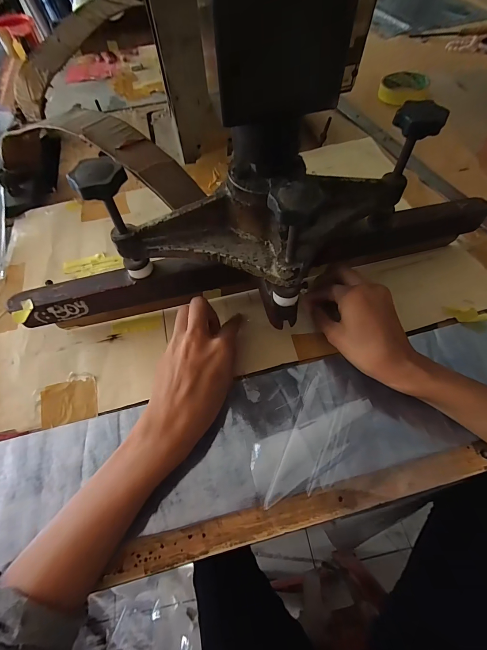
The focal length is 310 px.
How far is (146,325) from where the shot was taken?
1.096 ft

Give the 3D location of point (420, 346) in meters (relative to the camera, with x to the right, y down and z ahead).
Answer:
(0.177, 0.021, 0.304)

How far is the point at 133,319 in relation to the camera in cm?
33.9

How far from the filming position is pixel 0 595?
0.183 metres

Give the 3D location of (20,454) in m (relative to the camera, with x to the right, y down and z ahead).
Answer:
(-0.194, 0.113, 0.267)

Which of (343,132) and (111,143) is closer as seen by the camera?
(111,143)

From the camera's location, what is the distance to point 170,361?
0.254 meters

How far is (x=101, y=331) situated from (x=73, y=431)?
0.344 ft

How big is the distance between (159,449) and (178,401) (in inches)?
1.44

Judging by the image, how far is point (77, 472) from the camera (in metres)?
0.259

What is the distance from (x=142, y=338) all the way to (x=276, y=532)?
0.217 meters

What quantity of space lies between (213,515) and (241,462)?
0.143 feet

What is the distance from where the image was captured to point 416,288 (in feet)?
1.136

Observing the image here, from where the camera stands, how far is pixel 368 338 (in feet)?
0.842

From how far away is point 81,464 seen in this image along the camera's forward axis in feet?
0.861

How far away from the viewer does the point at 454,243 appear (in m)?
0.369

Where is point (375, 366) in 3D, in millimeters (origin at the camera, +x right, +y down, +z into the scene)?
(111, 35, 257)

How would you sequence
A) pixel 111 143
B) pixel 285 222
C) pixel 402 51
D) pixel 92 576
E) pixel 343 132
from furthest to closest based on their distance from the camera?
pixel 402 51 → pixel 343 132 → pixel 111 143 → pixel 92 576 → pixel 285 222

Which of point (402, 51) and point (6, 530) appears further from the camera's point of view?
point (402, 51)

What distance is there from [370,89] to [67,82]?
630mm

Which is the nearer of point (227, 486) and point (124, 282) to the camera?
point (227, 486)

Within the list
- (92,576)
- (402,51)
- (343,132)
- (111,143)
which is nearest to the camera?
(92,576)

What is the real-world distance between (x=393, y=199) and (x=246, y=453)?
26.5 centimetres
